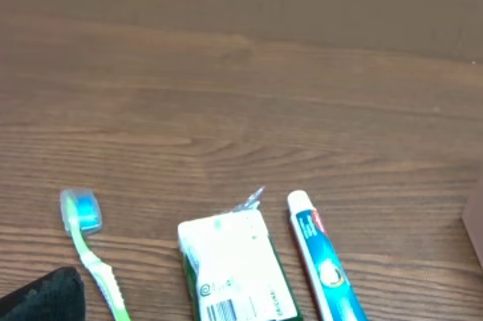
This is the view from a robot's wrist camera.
wrist-cam TCP alignment to the toothpaste tube at <337, 307> (inches):
right 0.9, down 5.1
L/R offset from the gripper to the green toothbrush (inches):
left 6.0
jaws-to-green packet translation (inches):
left 1.0, down 4.5, forward 3.7
forward TCP travel left to the green toothbrush (inches):
7.0
range to the toothpaste tube at <337, 307> (inches):
10.1
